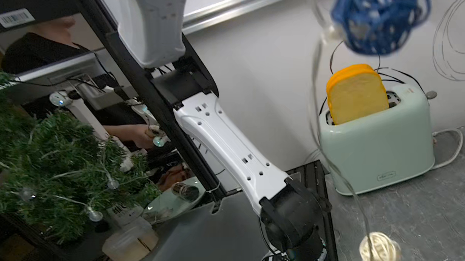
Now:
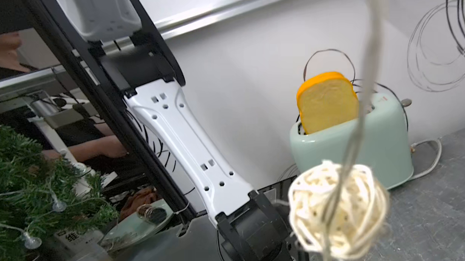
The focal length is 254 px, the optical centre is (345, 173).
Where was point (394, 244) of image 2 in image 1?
[415, 230]
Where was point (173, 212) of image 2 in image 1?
[206, 191]
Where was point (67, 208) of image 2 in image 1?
[119, 186]
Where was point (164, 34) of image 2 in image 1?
[200, 23]
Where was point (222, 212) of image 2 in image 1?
[264, 197]
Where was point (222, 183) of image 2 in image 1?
[261, 173]
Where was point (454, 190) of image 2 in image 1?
out of view
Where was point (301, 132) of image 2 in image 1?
[329, 122]
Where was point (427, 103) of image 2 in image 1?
[450, 93]
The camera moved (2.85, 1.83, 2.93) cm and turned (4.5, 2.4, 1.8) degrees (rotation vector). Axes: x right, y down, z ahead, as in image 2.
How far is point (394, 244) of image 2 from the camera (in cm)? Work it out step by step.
Match in image 1: (415, 230)
Lens distortion: small, but non-square pixels can throw off triangulation
Estimated depth ≈ 41.9 cm
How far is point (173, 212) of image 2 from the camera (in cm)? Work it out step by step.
Match in image 1: (206, 191)
Lens distortion: small
Corrected for the turn = (206, 191) rotated by (-4.5, -2.4, -1.8) degrees = (191, 217)
Parallax in x = 191 − 173 = 18 px
Pixels from centre = 191 − 345 = -154 px
Depth = (focal length × move right − pixels from centre × move ahead) ÷ parallax = (254 × 2.85 − (-154) × 2.93) ÷ 18 = (723.9 − (-451.22)) ÷ 18 = 1175.12 ÷ 18 = 65.3 cm
